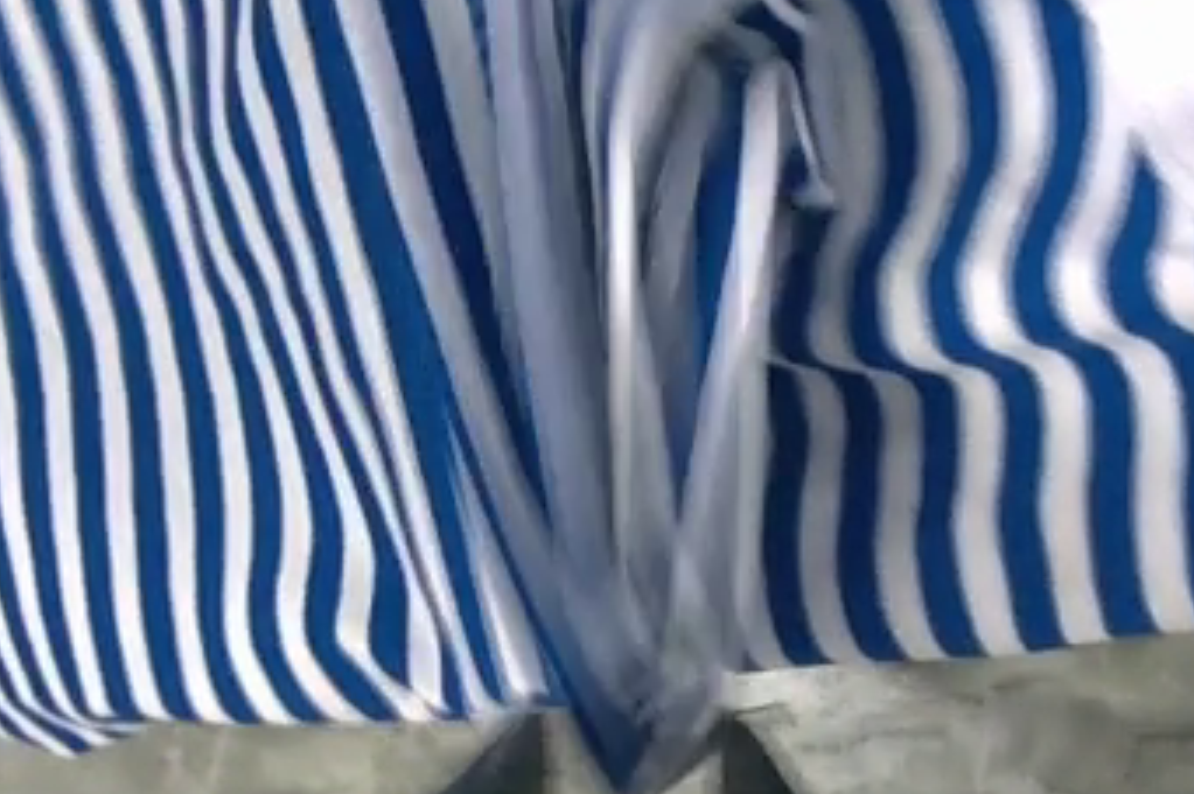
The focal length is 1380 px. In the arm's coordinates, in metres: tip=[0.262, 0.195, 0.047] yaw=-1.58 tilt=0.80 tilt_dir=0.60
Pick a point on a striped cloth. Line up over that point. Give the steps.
Striped cloth: at (453, 229)
Spot straight below the gripper: (630, 751)
Offset right in the image: about -0.023 m
Offset up in the image: about 0.055 m
Image right, in the arm's axes = (cos(yaw), sin(yaw)) = (cos(-1.58), sin(-1.58)) = (-0.009, -1.000)
Image up, in the arm's axes = (-sin(yaw), cos(yaw)) = (1.000, -0.009)
Move = offset right * image right + offset up * image up = -0.023 * (-0.009, -1.000) + 0.055 * (1.000, -0.009) = (0.055, 0.023) m
Goal = tip + move = (0.262, 0.195) + (0.055, 0.023) = (0.317, 0.218) m
Distance to move = sqrt(0.055^2 + 0.023^2) = 0.060 m
Lined up before moving (within 0.02 m)? 0.060 >= 0.02, so no
